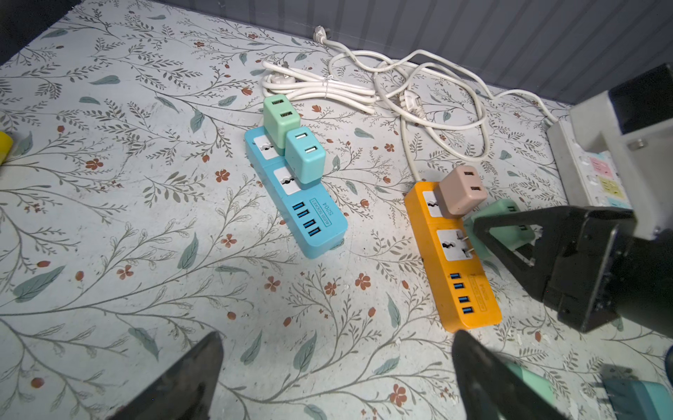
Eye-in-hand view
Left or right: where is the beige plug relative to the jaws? right
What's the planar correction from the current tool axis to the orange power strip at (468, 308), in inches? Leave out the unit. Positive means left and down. [-5.1, 3.8]
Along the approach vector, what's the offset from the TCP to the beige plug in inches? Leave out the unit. 6.5
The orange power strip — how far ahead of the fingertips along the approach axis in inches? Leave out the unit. 4.0
